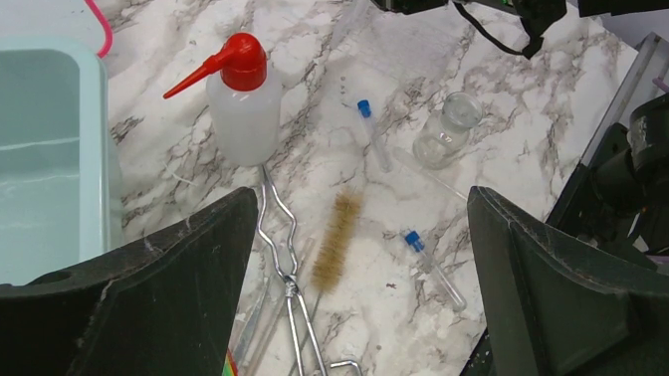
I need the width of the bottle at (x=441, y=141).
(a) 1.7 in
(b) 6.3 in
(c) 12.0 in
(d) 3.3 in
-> a
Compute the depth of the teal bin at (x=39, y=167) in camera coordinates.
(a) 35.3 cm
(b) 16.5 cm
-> a
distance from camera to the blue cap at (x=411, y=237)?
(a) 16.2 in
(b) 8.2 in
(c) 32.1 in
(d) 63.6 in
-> a
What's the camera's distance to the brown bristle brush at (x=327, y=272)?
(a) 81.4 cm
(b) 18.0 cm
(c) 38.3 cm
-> c
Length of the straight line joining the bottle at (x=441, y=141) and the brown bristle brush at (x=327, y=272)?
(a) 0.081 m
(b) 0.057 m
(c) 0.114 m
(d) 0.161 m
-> d
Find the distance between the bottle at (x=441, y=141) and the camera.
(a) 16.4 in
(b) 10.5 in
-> a
